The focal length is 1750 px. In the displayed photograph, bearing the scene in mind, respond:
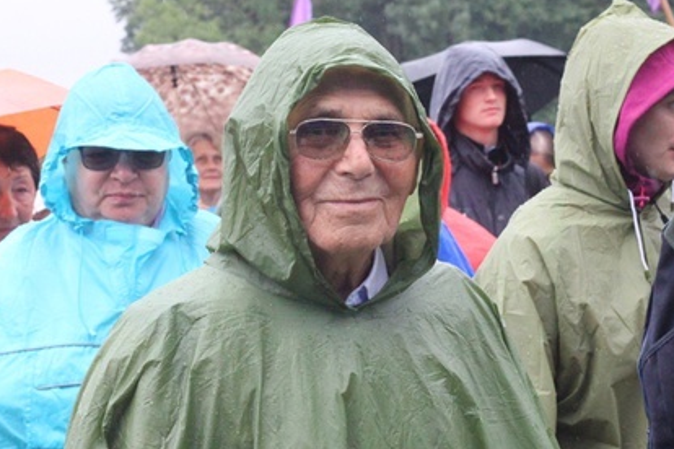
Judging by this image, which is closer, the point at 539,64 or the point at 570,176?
the point at 570,176

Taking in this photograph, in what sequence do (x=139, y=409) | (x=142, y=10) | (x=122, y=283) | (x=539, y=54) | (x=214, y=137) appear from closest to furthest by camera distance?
(x=139, y=409) < (x=122, y=283) < (x=214, y=137) < (x=539, y=54) < (x=142, y=10)

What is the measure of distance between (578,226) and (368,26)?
4283 cm

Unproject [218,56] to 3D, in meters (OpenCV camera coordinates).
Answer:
(-0.51, -0.72, 7.50)

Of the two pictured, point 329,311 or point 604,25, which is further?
point 604,25

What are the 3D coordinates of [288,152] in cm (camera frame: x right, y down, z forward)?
(-8, -13, 303)

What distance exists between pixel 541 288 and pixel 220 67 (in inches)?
122

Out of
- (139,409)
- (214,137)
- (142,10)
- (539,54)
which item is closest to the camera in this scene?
(139,409)

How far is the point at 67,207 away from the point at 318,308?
1.88 meters

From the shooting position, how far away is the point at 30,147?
6063mm

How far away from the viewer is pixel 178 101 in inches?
269

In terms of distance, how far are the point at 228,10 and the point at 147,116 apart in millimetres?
47349

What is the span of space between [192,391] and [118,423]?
16cm

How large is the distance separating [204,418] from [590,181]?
1.98 meters

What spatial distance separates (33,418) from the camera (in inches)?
174

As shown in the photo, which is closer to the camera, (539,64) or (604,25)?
(604,25)

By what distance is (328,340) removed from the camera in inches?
117

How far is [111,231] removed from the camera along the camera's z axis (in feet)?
15.3

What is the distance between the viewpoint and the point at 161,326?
296cm

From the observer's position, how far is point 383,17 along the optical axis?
45.9m

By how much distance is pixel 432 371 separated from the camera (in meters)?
3.04

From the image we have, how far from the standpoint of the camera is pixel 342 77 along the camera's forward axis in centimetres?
309

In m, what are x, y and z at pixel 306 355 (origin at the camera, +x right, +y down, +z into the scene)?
(-0.05, 0.22, 2.95)
